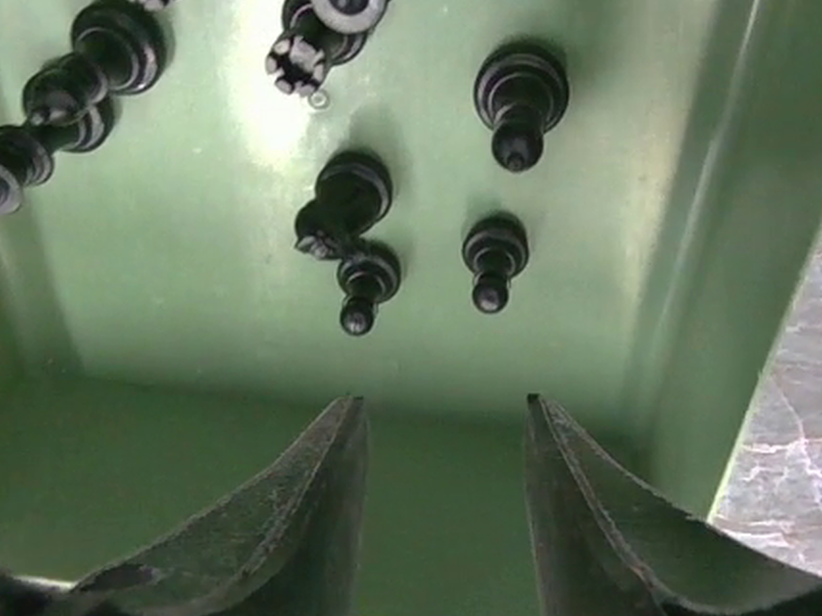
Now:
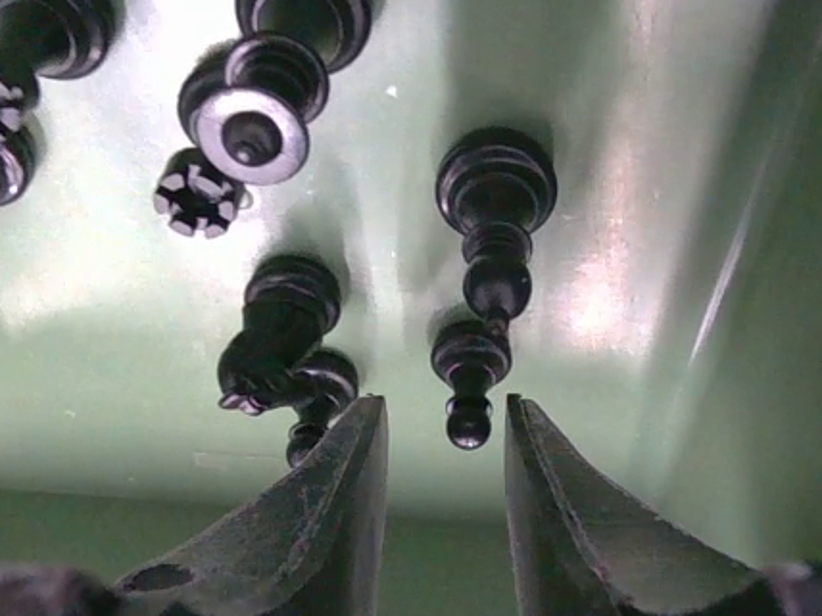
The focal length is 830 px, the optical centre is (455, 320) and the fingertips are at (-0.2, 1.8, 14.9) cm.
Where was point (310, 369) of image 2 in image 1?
[364, 250]
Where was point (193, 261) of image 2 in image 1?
[276, 156]
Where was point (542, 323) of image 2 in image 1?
[554, 224]
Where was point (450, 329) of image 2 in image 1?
[479, 224]
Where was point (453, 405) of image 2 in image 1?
[478, 279]
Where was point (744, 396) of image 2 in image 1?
[720, 308]
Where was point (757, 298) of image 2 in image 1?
[729, 213]
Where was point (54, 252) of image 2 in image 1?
[166, 145]
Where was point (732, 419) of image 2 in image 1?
[710, 331]
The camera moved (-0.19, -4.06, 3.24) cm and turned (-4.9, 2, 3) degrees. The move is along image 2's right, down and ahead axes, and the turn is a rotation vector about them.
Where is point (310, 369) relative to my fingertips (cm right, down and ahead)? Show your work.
Match in image 1: (364, 250)
Lens distortion: small
With the camera's turn undone = (364, 250) rotated by (4.9, -2, -3) degrees = (328, 183)
Shift in y = 183 - 369 = -186 px
Pixels from centre = 183 - 320 = -137 px
Depth = (focal length * move down - pixels from centre * move ahead) / shift = (830 * (-4.06) - (-137) * 3.24) / (-186) = (-3369.8 - (-443.88)) / (-186) = -2925.92 / (-186) = 15.7 cm
Right of the camera = (x - centre x) * depth / focal length = (310 - 455) * 15.7 / 830 = -2.7 cm
Down from the camera = (y - centre y) * depth / focal length = (369 - 320) * 15.7 / 830 = 0.9 cm
Offset = (right, down, depth) - fingertips = (-2.7, 0.9, 15.7) - (-0.2, 1.8, 14.9) = (-2.5, -0.9, 0.8) cm
If I closed now, would that point be between the fingertips? maybe
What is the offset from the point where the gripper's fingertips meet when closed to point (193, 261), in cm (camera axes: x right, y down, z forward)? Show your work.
Match in image 1: (276, 156)
Lens distortion: small
With the camera's turn undone = (276, 156) rotated by (4.9, -2, -3) degrees = (231, 90)
Shift in y = 90 - 261 = -171 px
Pixels from centre = 90 - 320 = -230 px
Depth = (focal length * move down - pixels from centre * move ahead) / shift = (830 * (-4.06) - (-230) * 3.24) / (-171) = (-3369.8 - (-745.2)) / (-171) = -2624.6 / (-171) = 15.3 cm
Right of the camera = (x - centre x) * depth / focal length = (193 - 455) * 15.3 / 830 = -4.8 cm
Down from the camera = (y - centre y) * depth / focal length = (261 - 320) * 15.3 / 830 = -1.1 cm
Offset = (right, down, depth) - fingertips = (-4.8, -1.1, 15.3) - (-0.2, 1.8, 14.9) = (-4.6, -2.9, 0.4) cm
If I closed now, would that point be between the fingertips? no
